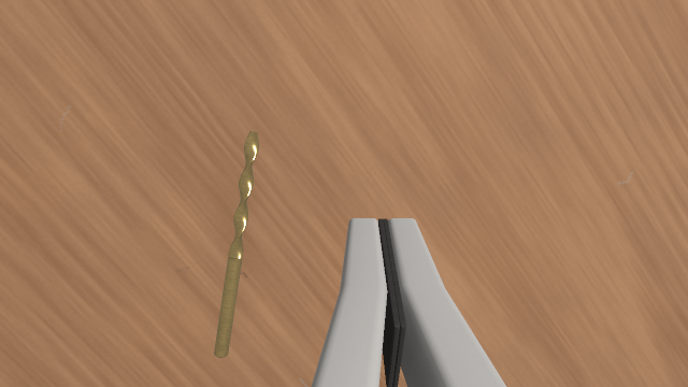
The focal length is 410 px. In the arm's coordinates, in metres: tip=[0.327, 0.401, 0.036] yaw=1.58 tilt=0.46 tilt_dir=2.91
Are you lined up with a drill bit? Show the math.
Drill bit: at (235, 251)
Going straight down, the gripper lands at: (358, 224)
Gap right in the image ≈ -0.035 m
Gap up in the image ≈ -0.006 m
Image right, in the arm's axes = (cos(yaw), sin(yaw)) = (cos(1.58), sin(1.58)) = (-0.009, 1.000)
Image up, in the arm's axes = (-sin(yaw), cos(yaw)) = (-1.000, -0.009)
Move = gap right × image right + gap up × image up = -0.035 × (-0.009, 1.000) + (-0.006) × (-1.000, -0.009) = (0.006, -0.035) m
Target = tip + move = (0.327, 0.401) + (0.006, -0.035) = (0.333, 0.366) m
Distance to move = √(0.006² + (-0.035)²) = 0.036 m
Lined up (within 0.02 m)? 0.036 ≥ 0.02, so no
